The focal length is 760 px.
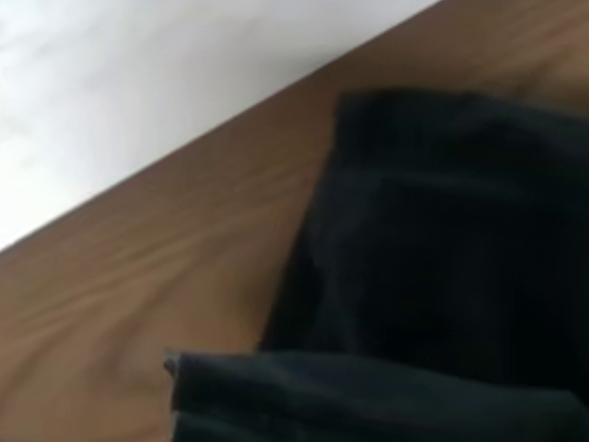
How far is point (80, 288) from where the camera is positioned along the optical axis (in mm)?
436

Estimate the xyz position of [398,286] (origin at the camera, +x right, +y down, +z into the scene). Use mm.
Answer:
(51, 32, 368)

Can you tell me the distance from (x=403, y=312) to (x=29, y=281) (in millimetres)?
224

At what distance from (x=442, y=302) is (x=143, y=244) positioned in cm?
17.4

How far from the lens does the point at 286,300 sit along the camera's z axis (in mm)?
396

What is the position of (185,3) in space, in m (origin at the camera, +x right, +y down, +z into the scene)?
(-0.050, -0.100, 0.355)

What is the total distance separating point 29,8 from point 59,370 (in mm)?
200

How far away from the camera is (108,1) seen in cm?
33.6

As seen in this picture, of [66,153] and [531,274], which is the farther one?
[66,153]

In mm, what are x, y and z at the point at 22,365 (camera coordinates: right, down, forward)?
(-153, 82, 431)

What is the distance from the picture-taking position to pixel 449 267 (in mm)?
365

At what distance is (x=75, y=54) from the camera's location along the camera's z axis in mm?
355

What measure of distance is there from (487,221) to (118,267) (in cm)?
20.6

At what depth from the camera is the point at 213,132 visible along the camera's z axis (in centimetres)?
44.5

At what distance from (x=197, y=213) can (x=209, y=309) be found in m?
0.057

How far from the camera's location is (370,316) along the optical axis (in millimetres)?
365

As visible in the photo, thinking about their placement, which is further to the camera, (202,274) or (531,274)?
(202,274)

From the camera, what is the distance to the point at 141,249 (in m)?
0.433

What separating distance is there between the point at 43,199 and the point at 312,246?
16.0 cm

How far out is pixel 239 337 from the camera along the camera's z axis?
1.305 ft

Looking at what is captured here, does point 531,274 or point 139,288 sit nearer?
point 531,274
